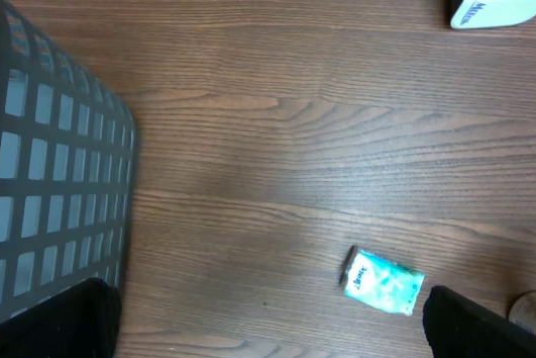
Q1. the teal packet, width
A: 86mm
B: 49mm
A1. B

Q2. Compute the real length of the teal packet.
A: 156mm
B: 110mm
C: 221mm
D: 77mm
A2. D

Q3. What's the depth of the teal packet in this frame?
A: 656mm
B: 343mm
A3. B

